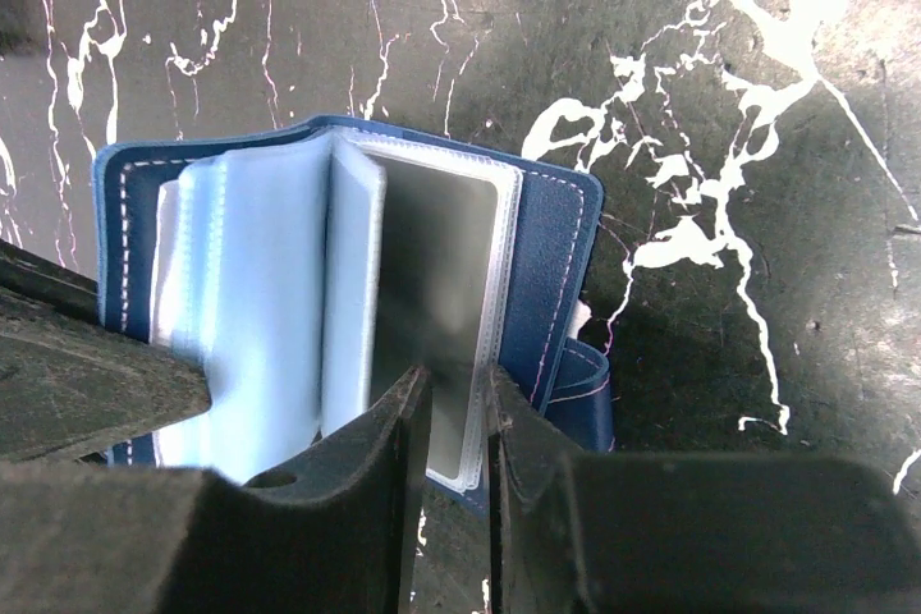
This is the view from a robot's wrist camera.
(1) If the hand keeps moving straight where it points, how far until the fingertips are level with the flat grey card seen at (434, 294), in inches?
Solution: 0.5 in
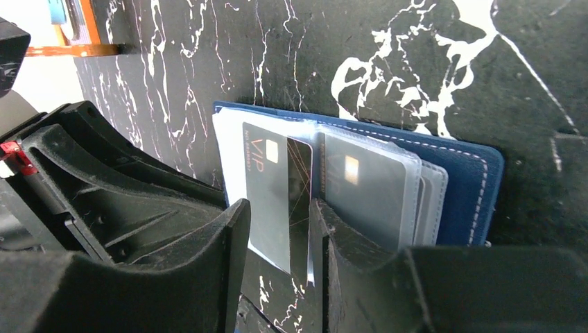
(2) If the hand keeps moving straight where it points, how far until the fingertips are level with the VIP card seen at (277, 187), in inches?
Solution: 0.6 in
